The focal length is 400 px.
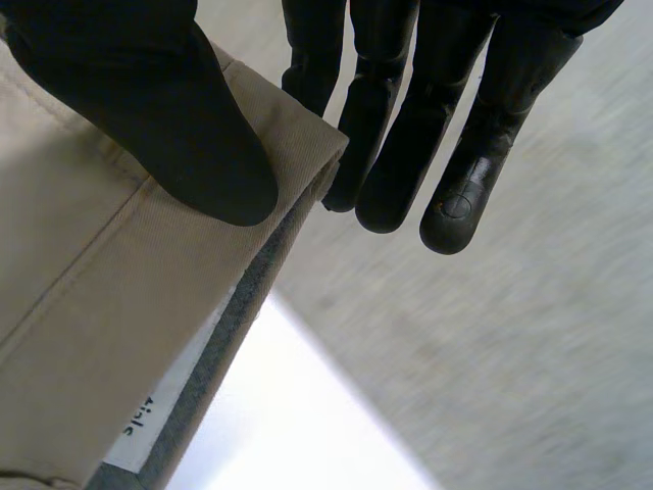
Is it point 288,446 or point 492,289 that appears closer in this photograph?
point 288,446

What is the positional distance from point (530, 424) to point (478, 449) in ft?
0.33

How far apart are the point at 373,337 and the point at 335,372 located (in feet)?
0.34

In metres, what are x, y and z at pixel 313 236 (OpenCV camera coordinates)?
(-0.017, -0.010, 0.768)

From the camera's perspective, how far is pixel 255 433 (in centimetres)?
53.8

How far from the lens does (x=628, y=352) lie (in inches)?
24.73

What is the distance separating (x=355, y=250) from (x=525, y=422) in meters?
0.41

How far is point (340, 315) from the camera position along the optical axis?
758 mm

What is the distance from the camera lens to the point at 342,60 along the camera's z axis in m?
0.74

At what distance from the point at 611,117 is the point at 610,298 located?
285 mm

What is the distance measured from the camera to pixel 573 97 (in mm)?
639

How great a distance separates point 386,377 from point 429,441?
13.5 cm

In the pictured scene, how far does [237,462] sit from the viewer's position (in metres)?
0.49

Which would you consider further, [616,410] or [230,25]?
[230,25]

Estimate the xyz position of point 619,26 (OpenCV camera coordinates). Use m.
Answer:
(0.462, -0.336, 0.620)

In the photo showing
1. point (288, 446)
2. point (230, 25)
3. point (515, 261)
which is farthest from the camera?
point (230, 25)

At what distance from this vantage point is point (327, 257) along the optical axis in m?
0.76

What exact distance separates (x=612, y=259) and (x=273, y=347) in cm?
58.0

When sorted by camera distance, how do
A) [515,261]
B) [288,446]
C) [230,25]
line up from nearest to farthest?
1. [288,446]
2. [515,261]
3. [230,25]

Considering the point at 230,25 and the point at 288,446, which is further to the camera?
the point at 230,25

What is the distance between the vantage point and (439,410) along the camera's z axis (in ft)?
2.34

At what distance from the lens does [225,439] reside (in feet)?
1.63

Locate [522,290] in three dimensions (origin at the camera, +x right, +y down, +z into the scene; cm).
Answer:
(33.4, 8.1, 66.9)
